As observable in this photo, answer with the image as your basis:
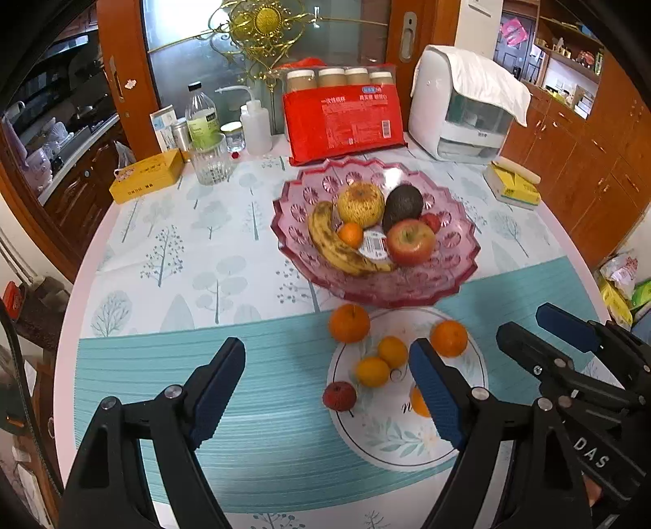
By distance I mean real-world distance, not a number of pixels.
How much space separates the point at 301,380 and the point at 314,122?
0.441 m

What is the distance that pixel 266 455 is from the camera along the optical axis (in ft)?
0.682

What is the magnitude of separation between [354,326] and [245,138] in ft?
1.572

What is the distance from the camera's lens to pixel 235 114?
52.0 cm

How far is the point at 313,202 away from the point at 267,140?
27.0cm

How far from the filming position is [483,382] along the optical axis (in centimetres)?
25.1

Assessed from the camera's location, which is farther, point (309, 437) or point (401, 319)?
point (401, 319)

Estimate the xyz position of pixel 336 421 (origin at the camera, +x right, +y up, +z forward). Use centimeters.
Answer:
(1.4, -15.4, 23.3)

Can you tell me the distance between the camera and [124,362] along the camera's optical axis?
248 millimetres

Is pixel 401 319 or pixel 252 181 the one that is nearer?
pixel 401 319

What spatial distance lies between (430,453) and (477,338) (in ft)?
0.537

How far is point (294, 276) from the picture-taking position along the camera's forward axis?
1.098 ft

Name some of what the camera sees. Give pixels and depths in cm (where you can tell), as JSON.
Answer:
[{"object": "yellow pear-like fruit", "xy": [360, 203], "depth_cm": 33.2}, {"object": "yellow tin", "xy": [146, 175], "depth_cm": 42.1}, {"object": "cloth", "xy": [483, 76]}, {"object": "pink glass fruit bowl", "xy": [456, 268]}, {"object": "avocado", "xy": [402, 203], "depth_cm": 33.5}, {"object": "spotted banana", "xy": [325, 240], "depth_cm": 30.3}]

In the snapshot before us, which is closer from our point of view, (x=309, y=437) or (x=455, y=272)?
(x=309, y=437)

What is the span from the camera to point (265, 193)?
43.6cm

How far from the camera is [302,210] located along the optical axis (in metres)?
0.347

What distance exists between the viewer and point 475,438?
1.98 inches

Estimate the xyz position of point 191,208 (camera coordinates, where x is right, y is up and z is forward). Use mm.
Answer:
(-251, 128, 415)
